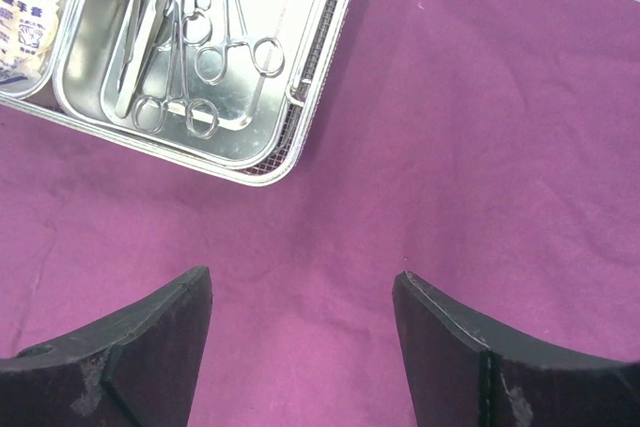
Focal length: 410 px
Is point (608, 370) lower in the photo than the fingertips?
yes
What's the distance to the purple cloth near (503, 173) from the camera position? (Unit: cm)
30.8
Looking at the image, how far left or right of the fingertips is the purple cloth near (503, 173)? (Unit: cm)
15.1 to the right
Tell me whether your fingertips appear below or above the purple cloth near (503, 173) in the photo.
below
